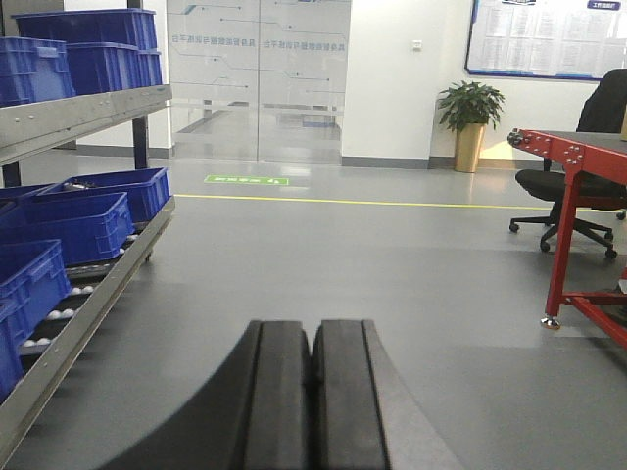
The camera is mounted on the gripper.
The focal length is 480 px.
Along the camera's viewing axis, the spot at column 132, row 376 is 1.6m out.
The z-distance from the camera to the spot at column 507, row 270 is 2.6m.
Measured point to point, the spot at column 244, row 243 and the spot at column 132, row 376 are 1.3m apart.
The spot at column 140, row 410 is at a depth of 1.4m.
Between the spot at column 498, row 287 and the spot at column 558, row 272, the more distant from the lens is the spot at column 498, row 287.
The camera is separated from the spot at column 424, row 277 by 2.5m.
